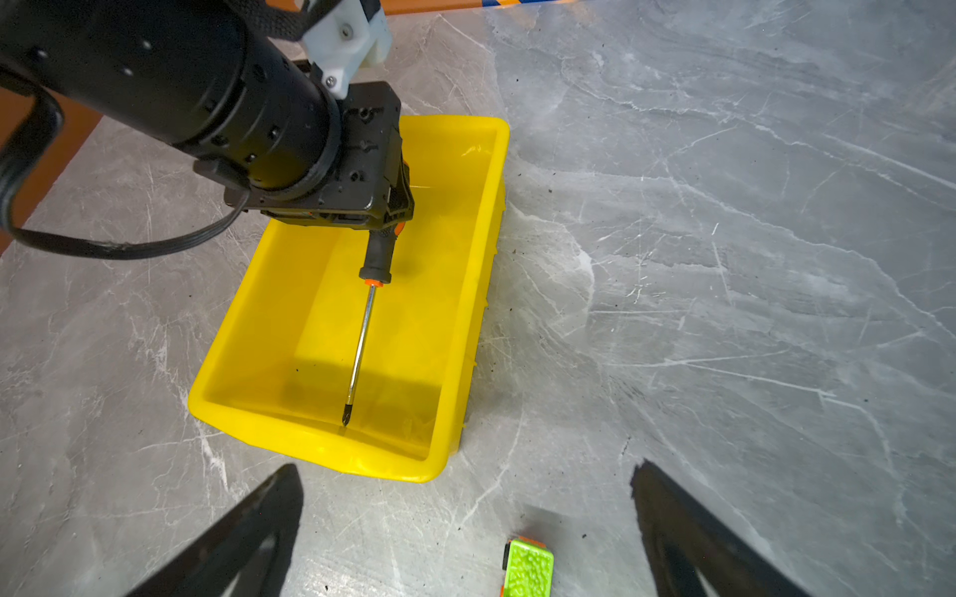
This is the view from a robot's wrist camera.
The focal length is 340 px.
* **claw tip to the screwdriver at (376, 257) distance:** 6.7 in
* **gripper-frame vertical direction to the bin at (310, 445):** down
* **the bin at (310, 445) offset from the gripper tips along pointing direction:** 3.1 in
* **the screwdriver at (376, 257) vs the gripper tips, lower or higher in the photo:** higher
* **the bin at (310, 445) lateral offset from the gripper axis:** 3.8 in to the left
